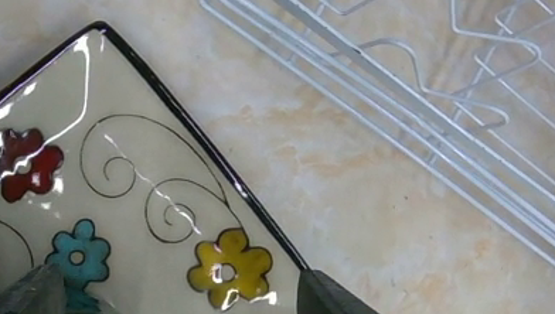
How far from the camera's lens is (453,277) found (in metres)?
0.429

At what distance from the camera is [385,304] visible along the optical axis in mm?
406

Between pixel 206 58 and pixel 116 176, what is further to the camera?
pixel 206 58

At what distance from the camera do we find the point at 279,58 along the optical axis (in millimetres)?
377

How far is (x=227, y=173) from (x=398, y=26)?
0.158 m

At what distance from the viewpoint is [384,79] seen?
408 millimetres

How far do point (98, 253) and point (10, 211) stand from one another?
5.2 centimetres

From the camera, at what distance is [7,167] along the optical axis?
297 millimetres

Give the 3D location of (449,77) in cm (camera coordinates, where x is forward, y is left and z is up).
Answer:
(43.0, -11.0, 5.1)

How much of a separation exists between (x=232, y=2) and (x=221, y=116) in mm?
67

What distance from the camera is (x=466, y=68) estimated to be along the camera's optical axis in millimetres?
436

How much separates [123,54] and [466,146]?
0.241 metres

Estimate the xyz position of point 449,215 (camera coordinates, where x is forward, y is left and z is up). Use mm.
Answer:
(428, -112, -40)

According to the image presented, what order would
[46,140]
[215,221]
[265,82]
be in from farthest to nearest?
[265,82], [215,221], [46,140]

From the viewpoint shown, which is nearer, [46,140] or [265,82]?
[46,140]

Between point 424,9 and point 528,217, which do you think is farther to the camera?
point 528,217

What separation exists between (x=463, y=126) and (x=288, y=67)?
0.133 metres

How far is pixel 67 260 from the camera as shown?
311 millimetres

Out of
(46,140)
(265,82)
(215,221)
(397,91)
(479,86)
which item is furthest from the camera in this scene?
(479,86)

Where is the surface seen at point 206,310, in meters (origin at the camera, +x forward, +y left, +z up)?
(0.343, 0.041, -0.088)

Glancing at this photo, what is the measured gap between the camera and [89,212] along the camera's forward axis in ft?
1.040

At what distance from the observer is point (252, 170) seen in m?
0.369

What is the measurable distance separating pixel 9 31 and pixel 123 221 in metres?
0.118
